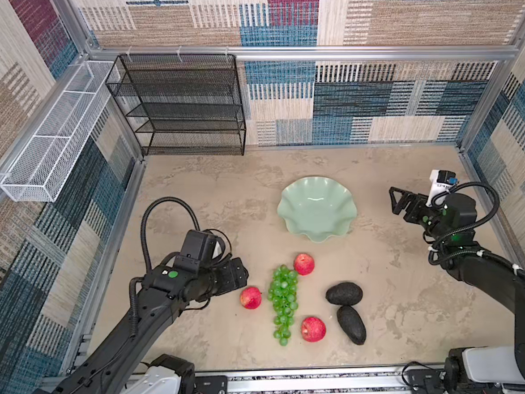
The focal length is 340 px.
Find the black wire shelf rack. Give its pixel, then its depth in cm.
(174, 104), 112.9 cm
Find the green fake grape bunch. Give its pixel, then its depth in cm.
(283, 292), 85.1 cm
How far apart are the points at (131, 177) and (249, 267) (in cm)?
59.2
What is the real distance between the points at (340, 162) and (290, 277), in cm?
47.8
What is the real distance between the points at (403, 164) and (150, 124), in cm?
88.1
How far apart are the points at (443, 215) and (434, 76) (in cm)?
54.3
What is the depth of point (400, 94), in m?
1.117
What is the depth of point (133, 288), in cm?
53.2
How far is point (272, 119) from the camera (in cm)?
118.4
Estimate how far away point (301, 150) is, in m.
1.243
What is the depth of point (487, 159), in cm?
114.8
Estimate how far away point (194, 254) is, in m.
0.635
